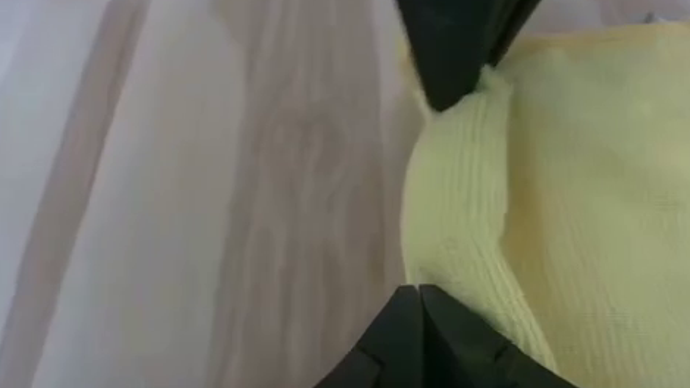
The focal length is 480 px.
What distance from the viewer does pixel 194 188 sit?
0.506 feet

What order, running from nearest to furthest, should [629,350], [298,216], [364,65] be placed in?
[629,350] → [298,216] → [364,65]

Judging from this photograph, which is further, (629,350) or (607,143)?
(607,143)

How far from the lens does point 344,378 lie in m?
0.062

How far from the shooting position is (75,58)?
188mm

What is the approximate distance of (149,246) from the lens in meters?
0.144

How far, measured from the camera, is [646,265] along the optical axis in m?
0.132

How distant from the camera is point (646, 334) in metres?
0.121

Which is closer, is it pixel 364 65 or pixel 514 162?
pixel 514 162

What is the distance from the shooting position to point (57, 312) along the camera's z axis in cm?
13.4

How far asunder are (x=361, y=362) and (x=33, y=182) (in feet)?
0.460

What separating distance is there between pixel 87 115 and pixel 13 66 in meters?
0.042

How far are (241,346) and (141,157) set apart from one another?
0.244ft

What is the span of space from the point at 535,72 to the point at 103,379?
16.5cm

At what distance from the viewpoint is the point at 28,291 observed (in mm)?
138

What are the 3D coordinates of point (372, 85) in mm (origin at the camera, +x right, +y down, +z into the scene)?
(10, -39, 175)

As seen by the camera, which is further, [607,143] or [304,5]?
[304,5]

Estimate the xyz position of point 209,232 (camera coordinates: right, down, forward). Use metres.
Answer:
(-0.041, 0.012, 0.146)

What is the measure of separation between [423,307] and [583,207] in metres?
0.080

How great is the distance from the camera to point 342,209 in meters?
0.148

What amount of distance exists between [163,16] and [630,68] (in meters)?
0.180

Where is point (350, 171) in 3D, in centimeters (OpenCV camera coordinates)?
(0.2, -0.7, 15.6)

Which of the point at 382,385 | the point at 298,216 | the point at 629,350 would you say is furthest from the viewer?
the point at 298,216
